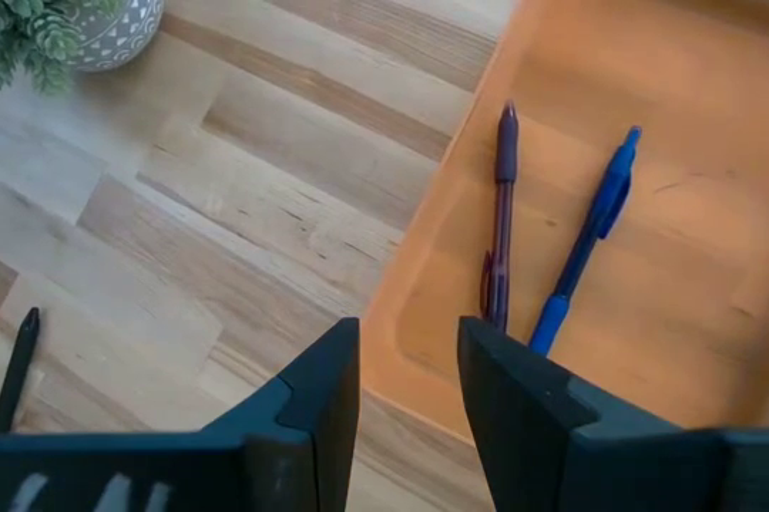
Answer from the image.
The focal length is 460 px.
Q1. If the gripper is at the image centre, which way, right or left, must it move in the image to get away from the blue pen @ (590, 233)?
A1. left

Q2. If the orange bin @ (704, 327) swapped spots with whatever lies at the centre of the frame, would the orange bin @ (704, 327) head left or right?
A2. left

Q3. From the middle of the image, which direction, left or right, should a sideways sweep go so that it meets the blue pen @ (590, 233) on its way to the border?
A3. right

